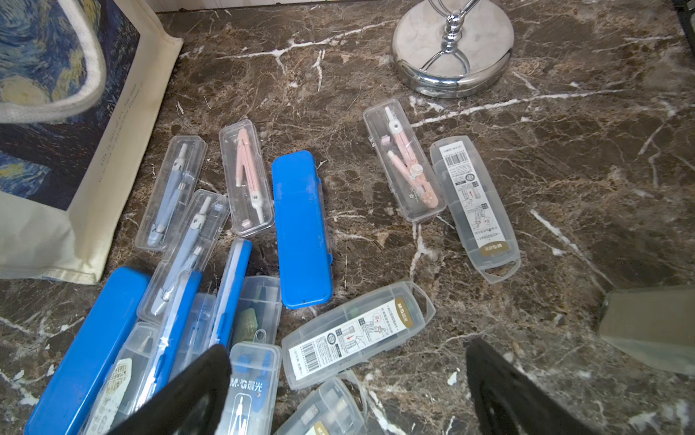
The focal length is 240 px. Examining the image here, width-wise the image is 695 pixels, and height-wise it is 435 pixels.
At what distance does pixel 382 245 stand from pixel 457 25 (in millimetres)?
253

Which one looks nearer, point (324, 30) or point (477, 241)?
point (477, 241)

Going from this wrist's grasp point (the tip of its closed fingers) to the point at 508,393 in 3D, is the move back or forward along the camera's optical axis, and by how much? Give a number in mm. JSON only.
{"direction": "back", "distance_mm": 26}

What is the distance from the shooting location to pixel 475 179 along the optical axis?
0.238 metres

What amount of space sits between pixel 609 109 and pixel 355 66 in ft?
0.954

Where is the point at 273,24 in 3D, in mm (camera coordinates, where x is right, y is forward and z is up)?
(-114, 380, 278)

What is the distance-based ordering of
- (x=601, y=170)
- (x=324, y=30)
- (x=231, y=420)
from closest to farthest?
(x=231, y=420) → (x=601, y=170) → (x=324, y=30)

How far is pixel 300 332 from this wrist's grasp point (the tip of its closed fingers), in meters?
0.140

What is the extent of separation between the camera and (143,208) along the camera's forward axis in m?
0.307

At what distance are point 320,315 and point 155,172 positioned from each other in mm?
284

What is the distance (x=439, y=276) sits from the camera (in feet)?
0.769

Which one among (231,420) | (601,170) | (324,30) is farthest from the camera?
(324,30)

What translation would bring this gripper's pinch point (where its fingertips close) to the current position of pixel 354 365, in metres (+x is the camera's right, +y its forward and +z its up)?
(0.007, 0.126, -0.076)

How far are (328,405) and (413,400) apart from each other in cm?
7.2

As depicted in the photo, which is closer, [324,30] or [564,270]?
[564,270]

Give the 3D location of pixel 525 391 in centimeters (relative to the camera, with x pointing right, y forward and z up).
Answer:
(4.9, 6.6, -4.4)

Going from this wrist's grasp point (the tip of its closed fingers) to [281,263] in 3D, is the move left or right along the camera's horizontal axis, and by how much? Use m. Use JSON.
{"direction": "left", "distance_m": 0.065}

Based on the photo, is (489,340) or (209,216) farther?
(209,216)

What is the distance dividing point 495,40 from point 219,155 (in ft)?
1.181

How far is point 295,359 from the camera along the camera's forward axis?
211mm

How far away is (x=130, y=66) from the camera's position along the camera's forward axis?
0.983 ft

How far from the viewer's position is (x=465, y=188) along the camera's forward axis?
0.775 feet

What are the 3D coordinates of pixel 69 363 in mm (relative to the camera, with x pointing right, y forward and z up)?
(-272, 239, -134)

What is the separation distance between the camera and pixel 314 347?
213 mm

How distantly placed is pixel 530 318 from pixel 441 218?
0.362 feet

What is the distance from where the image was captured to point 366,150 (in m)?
0.288

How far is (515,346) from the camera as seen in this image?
0.682 feet
